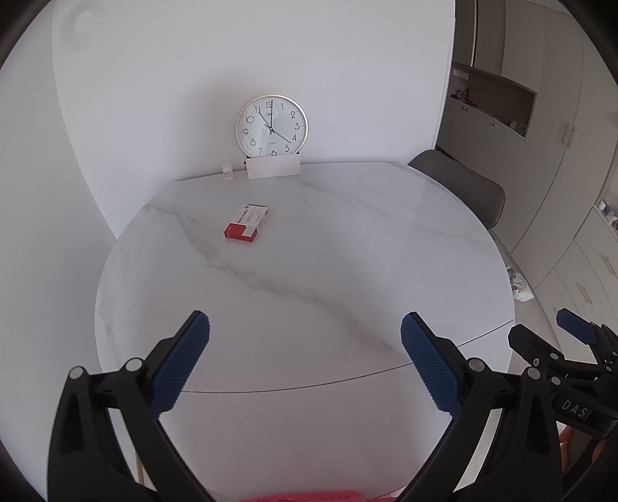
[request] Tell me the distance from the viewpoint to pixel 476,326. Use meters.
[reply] About 0.427m.
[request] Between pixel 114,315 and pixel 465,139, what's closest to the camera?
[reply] Pixel 114,315.
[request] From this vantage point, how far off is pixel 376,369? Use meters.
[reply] About 0.389m.
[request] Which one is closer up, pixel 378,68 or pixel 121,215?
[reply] Pixel 378,68.
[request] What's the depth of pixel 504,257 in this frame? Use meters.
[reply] About 1.535m.
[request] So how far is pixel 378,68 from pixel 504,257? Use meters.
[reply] About 1.872m.
